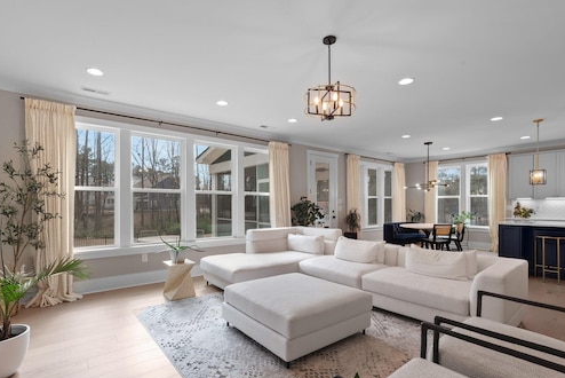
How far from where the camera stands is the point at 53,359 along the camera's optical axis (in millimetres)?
2072

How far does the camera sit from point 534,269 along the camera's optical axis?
5232 mm

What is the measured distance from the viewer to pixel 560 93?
4.06 metres

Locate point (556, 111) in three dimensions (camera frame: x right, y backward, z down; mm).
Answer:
(4228, -4859, -1169)

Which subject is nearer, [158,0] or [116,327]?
[158,0]

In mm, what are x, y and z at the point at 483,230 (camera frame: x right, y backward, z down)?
(5317, -8001, 1164)

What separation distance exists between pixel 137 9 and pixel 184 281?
114 inches

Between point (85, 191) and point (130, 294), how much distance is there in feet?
5.28

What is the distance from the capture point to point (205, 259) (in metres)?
4.04

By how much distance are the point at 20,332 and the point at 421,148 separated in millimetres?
8238

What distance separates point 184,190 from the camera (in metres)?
4.77

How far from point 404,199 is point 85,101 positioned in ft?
27.9

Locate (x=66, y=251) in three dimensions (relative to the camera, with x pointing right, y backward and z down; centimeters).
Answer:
(-278, -345, 81)

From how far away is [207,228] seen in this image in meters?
5.11

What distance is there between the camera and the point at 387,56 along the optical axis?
3008 millimetres

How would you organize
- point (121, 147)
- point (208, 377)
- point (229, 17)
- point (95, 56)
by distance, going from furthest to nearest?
1. point (121, 147)
2. point (95, 56)
3. point (229, 17)
4. point (208, 377)

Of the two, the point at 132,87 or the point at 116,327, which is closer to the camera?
the point at 116,327

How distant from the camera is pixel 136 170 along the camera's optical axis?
14.3 ft

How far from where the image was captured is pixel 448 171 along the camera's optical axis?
8.80 meters

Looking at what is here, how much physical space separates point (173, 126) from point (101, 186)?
143 cm

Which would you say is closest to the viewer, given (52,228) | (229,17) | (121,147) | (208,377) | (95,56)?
(208,377)

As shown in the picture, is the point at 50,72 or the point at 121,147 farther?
the point at 121,147

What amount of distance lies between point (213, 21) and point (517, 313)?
3.73 meters
